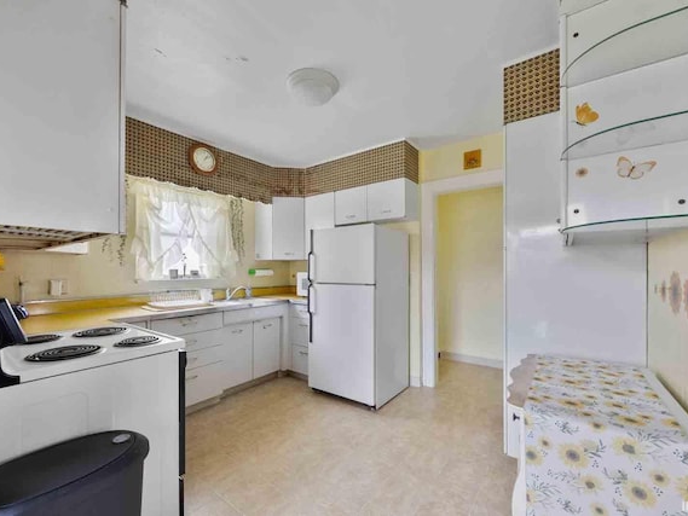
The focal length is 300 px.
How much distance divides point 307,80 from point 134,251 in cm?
208

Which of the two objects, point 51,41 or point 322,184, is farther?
point 322,184

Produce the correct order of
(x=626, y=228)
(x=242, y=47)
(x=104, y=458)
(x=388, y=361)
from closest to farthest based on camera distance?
1. (x=104, y=458)
2. (x=626, y=228)
3. (x=242, y=47)
4. (x=388, y=361)

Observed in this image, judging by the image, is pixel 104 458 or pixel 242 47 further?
pixel 242 47

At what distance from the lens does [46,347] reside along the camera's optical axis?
3.85ft

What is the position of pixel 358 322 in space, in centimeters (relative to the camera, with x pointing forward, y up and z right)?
(269, -56, 12)

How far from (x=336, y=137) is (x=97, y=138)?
221 centimetres

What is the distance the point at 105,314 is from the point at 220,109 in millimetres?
1764

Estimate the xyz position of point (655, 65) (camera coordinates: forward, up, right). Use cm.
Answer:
(107, 65, 105)

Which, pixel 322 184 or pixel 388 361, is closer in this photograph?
pixel 388 361

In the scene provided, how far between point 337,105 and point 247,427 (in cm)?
256

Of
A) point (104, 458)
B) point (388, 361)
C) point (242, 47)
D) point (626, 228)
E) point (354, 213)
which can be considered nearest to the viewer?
point (104, 458)

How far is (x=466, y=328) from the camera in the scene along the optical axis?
4.08m

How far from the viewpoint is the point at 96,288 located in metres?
2.41

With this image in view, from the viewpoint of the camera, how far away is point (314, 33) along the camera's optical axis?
1627 mm

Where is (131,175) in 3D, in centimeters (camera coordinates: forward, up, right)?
(248, 69, -179)

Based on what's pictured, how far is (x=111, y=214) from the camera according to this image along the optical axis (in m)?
1.05

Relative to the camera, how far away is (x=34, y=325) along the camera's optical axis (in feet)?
5.51

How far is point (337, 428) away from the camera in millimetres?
2312

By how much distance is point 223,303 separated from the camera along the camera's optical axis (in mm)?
2843

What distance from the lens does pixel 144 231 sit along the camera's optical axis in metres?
2.69

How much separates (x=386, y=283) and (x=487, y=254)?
1852 mm

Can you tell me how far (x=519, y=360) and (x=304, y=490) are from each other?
1397 mm
